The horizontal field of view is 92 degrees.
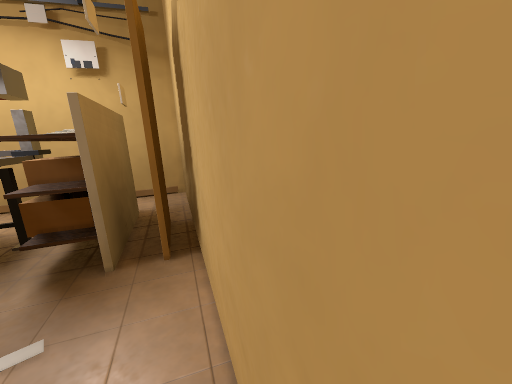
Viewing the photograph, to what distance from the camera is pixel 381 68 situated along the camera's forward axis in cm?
12.3

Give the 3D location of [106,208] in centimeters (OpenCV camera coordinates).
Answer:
(-94.2, 10.4, 154.3)

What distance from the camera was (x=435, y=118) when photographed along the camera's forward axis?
0.10 meters

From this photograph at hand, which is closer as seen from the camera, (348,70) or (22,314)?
(348,70)

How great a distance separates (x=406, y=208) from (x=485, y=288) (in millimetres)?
41

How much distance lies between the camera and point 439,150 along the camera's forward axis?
0.10m

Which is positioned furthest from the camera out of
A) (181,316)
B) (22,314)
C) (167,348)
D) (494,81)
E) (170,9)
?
(170,9)

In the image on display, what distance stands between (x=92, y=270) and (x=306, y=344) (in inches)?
68.20

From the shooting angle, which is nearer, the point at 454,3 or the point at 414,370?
the point at 454,3

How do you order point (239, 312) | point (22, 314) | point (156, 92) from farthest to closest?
1. point (156, 92)
2. point (22, 314)
3. point (239, 312)

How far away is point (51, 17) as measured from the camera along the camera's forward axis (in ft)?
9.32

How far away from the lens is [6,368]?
0.89 m

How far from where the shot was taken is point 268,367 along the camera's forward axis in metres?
0.40

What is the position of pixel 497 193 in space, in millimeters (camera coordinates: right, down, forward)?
(84, 1, 85)

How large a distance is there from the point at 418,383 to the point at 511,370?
0.172 feet

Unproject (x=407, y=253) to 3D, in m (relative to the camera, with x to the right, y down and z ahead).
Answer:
(0.076, 0.031, 0.122)

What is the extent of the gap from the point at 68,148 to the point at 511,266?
3.98m

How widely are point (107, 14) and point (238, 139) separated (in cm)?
378.5

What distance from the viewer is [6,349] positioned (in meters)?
0.98

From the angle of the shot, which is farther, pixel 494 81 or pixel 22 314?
pixel 22 314

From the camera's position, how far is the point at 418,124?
4.28 inches

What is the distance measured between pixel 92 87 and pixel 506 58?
3.92 meters

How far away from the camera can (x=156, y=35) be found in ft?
10.52
